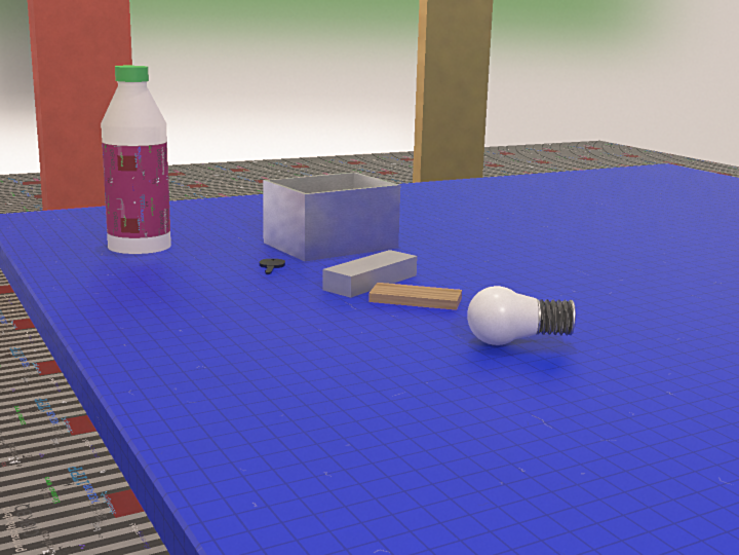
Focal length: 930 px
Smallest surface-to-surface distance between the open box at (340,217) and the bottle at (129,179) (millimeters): 90 millimeters
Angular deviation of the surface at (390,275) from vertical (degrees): 0°
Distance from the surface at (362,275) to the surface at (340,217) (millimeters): 123 millimeters
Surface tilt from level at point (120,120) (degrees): 64°
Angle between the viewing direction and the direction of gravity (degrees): 74°
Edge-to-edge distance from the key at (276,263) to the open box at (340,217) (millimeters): 19 millimeters
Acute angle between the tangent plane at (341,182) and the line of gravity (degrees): 0°
